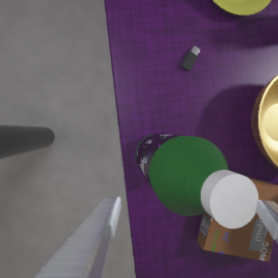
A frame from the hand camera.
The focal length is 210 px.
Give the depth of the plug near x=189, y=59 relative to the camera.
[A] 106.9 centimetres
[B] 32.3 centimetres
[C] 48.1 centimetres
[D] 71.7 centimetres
B
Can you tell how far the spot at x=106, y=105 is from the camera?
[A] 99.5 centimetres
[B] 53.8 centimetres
A
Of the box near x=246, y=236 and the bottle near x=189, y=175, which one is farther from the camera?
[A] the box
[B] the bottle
A
